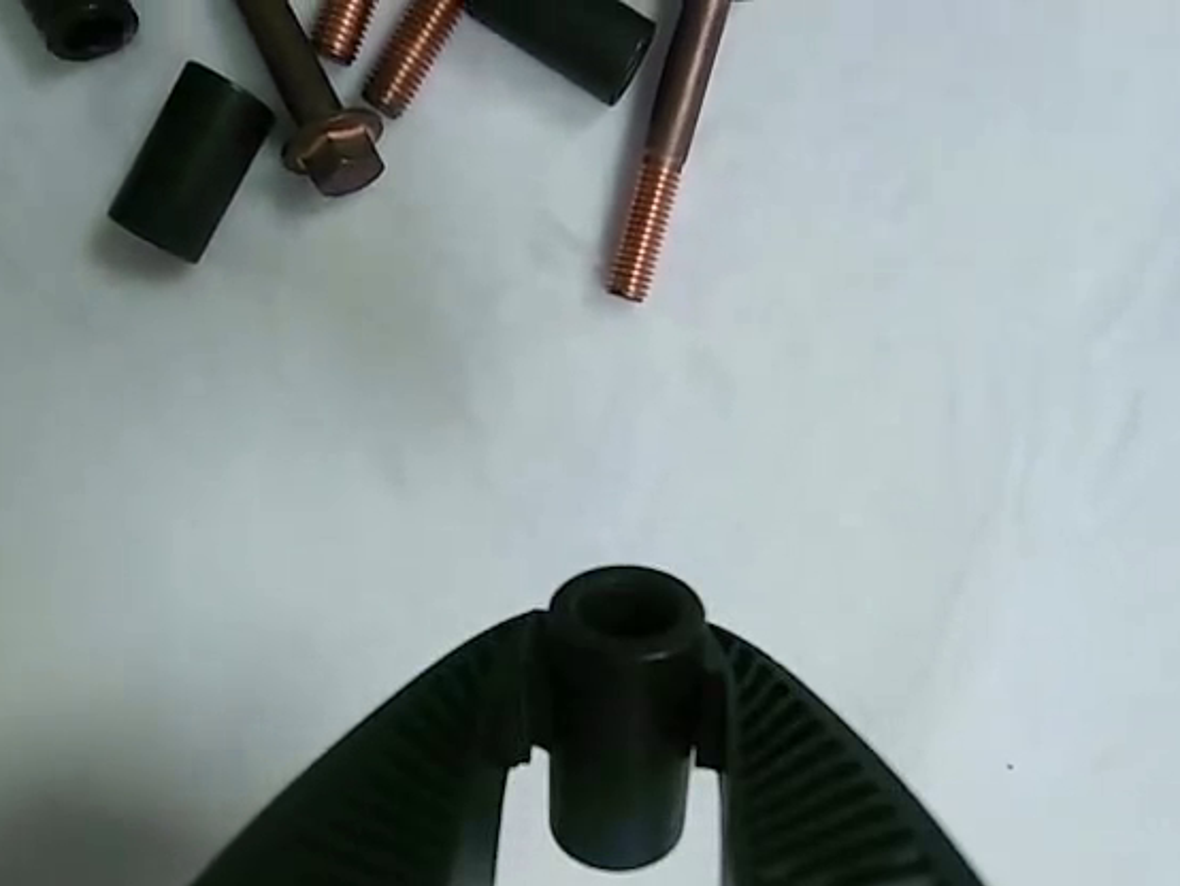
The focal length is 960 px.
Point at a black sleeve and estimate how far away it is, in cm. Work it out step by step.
Pixel: (625, 748)
Opposite edges: (632, 567), (632, 870)
Size in pixels = 870 − 567 = 303 px
Real size ≈ 4.3 cm
Distance = focal length × real size / size in pixels = 960 × 4.3 / 303 = 13.6 cm
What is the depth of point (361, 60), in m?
0.20
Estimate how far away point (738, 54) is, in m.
0.20
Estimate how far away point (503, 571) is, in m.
0.21
